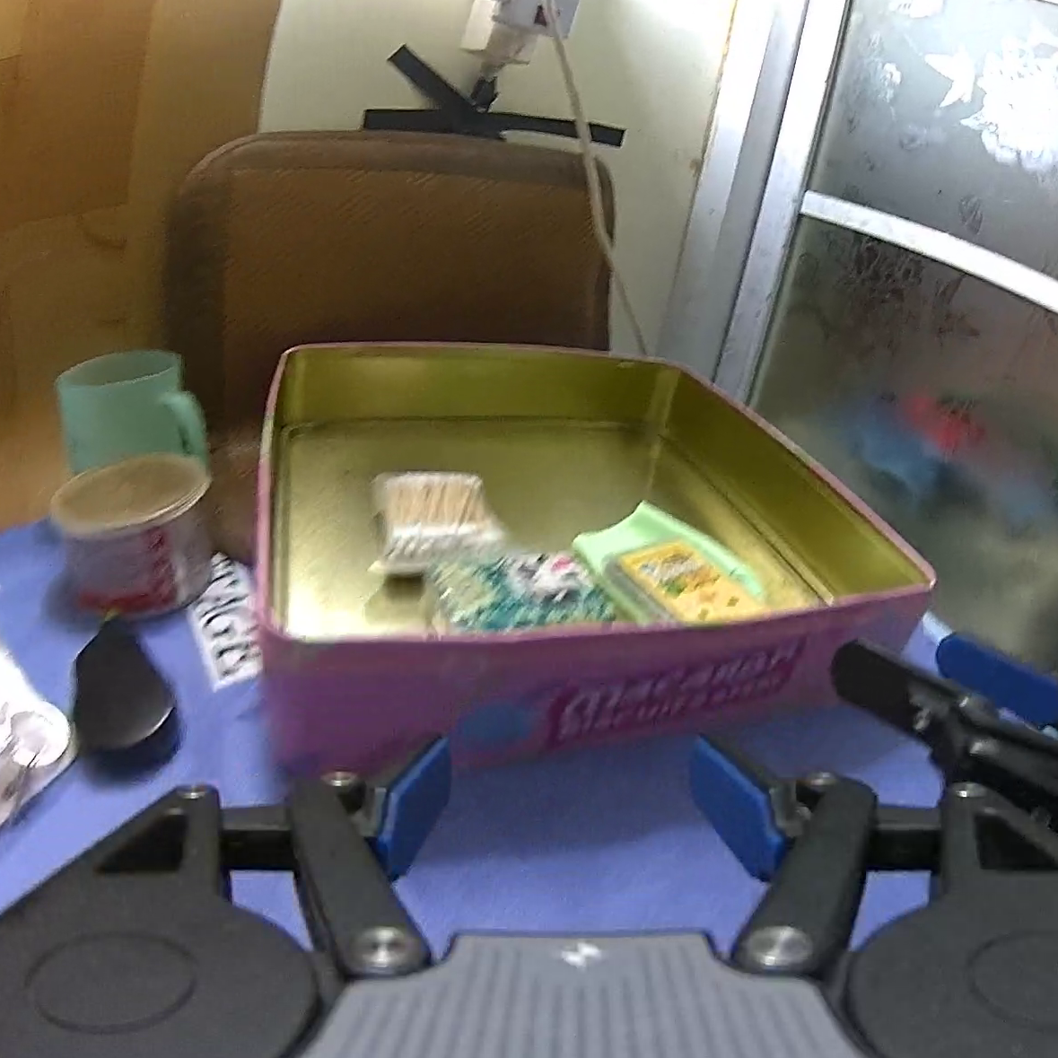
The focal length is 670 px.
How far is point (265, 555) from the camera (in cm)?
21.3
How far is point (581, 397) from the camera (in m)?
0.51
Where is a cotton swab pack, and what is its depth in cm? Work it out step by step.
Location: (435, 512)
Edge pixels: (377, 524), (501, 524)
Span in the image = 501 - 377 = 124 px
Real span ~ 6.4 cm
Depth = focal length * real span / span in the image = 670 * 6.4 / 124 = 34.6 cm
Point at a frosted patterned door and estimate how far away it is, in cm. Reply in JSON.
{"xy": [1040, 272], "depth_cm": 38.0}
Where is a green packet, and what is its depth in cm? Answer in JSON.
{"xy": [673, 566], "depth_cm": 35.4}
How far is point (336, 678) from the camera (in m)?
0.20
